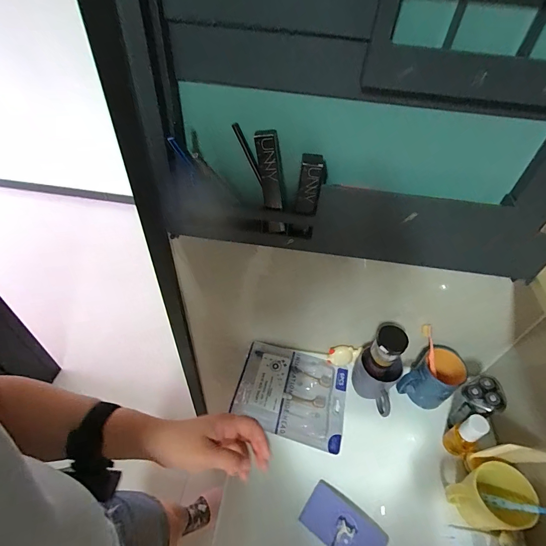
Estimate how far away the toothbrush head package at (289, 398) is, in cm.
68.8
